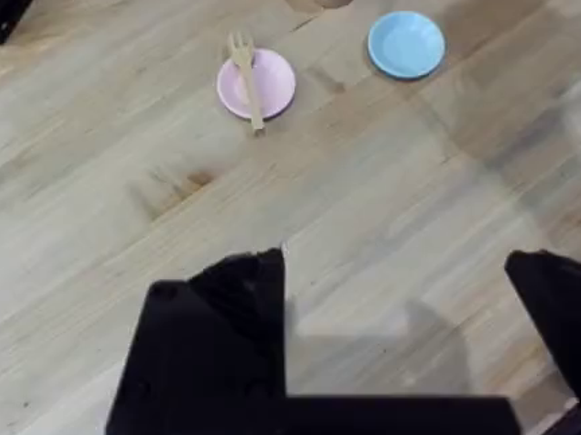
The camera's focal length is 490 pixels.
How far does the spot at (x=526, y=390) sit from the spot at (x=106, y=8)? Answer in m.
Roughly 0.564 metres.
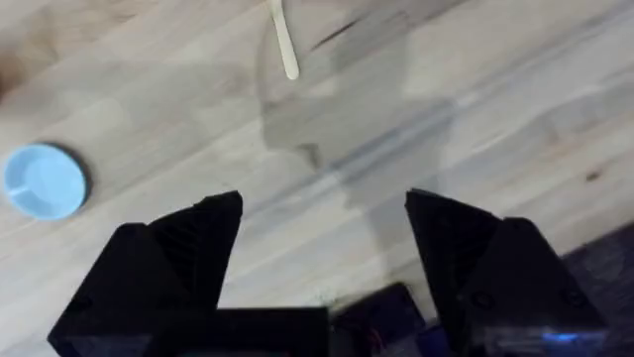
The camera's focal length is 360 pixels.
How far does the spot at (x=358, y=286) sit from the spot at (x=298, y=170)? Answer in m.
Roughly 0.158 metres.
